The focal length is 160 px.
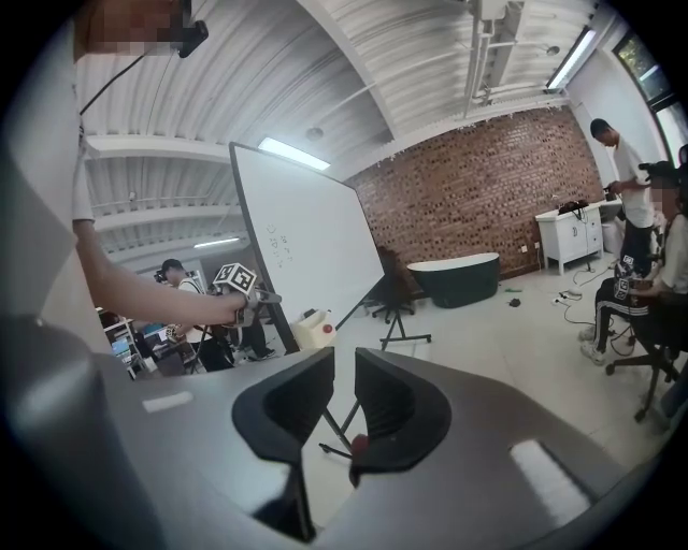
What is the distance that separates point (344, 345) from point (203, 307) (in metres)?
1.976

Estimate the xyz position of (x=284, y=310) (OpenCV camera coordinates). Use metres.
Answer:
(-0.203, 0.137, 0.520)

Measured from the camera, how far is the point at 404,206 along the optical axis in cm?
237.8

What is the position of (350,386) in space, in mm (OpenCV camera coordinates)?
(55, 1035, 1274)

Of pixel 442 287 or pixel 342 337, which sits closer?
pixel 442 287

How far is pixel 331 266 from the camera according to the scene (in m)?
0.812

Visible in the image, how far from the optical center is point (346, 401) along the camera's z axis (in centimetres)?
111.5

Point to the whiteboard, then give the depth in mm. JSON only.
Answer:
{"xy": [306, 237], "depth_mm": 712}

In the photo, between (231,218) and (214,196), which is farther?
(231,218)

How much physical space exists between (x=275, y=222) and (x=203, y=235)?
4285mm

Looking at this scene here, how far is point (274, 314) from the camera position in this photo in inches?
19.27

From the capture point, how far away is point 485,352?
1001 millimetres

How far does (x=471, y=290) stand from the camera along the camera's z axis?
1717mm

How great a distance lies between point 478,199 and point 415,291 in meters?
1.752

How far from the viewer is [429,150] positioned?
1966 mm

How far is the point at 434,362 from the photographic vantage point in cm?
118.8

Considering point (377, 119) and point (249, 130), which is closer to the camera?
point (249, 130)

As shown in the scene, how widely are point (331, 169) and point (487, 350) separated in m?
3.416
